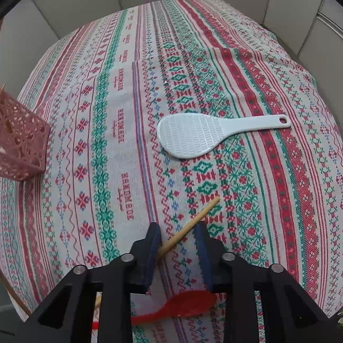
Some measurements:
**Question:** Which is the more faraway one, pixel (225, 273) or the wooden stick at (198, 218)?
**Answer:** The wooden stick at (198, 218)

**Question:** what is distance between the red spoon at (185, 306) and the white rice paddle at (193, 134)
**Answer:** 14.5 cm

**Question:** Where along the depth axis is the white rice paddle at (193, 134), counting from the camera?
**Answer:** 13.6 cm

